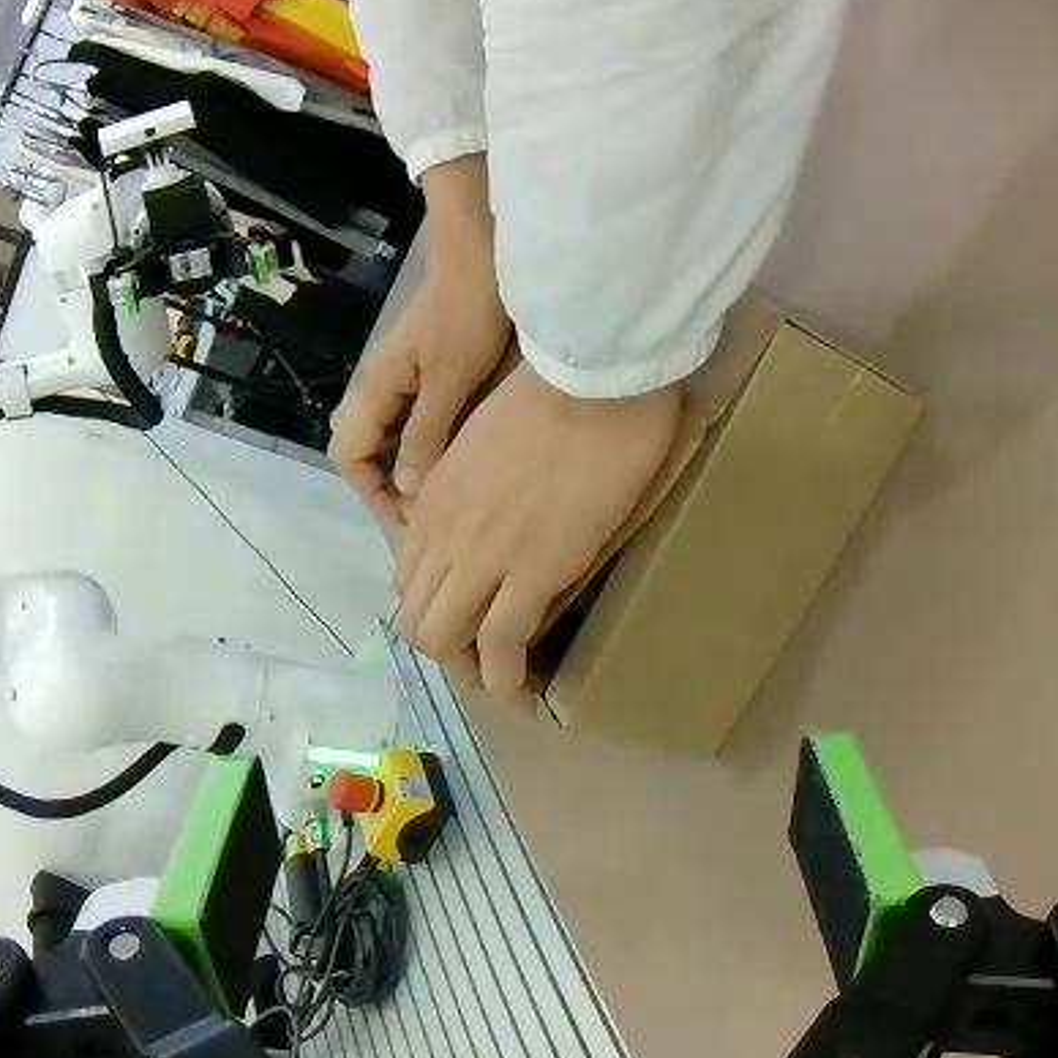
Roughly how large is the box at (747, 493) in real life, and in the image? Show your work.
Actual size ≈ 17.8 cm
Opposite edges: (604, 732), (836, 347)
Size in the image = sqrt((836 - 604)^2 + (732 - 347)^2) = 449 px
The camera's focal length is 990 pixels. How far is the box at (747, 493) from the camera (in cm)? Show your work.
Distance from the camera = focal length * actual size / size in the image = 990 * 17.8 / 449 = 39.2 cm
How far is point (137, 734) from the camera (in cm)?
87.3
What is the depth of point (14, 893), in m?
2.17
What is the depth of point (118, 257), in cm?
73.8
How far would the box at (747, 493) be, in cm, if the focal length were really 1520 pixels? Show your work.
Distance from the camera = focal length * actual size / size in the image = 1520 * 17.8 / 449 = 60.3 cm
